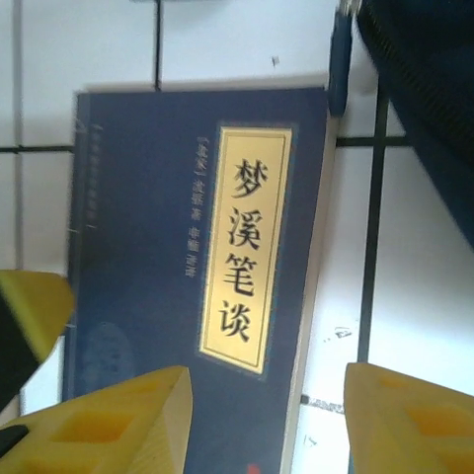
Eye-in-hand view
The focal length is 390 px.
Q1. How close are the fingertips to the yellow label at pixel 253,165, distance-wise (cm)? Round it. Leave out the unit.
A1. 8

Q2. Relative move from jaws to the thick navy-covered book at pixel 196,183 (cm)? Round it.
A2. 3 left, 2 up, 9 forward

